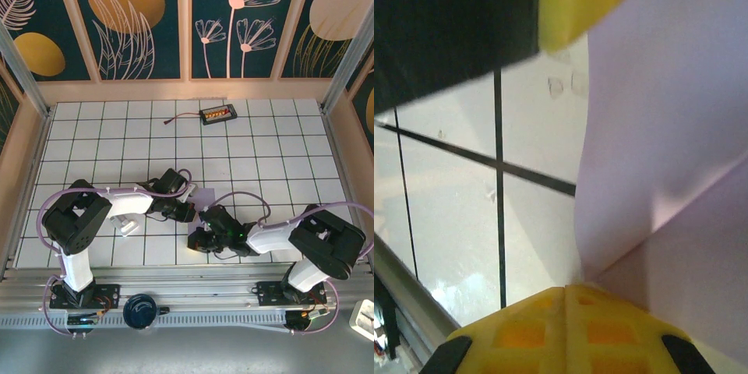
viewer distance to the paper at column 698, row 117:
5.8 cm
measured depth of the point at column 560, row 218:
9.2 cm
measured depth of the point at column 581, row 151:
8.0 cm
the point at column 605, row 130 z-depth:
7.4 cm
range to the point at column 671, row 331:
6.4 cm
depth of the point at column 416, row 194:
17.2 cm
